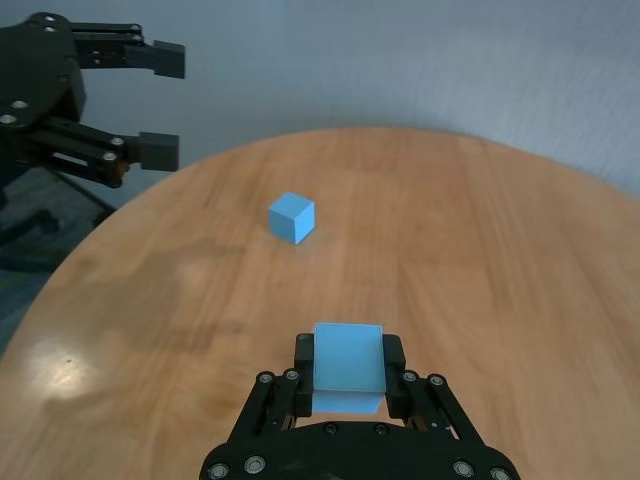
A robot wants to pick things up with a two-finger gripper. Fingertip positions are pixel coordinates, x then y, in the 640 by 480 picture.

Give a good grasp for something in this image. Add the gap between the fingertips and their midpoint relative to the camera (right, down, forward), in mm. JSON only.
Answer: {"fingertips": [[255, 238], [324, 211]], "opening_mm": 73, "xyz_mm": [-26, -16, 364]}

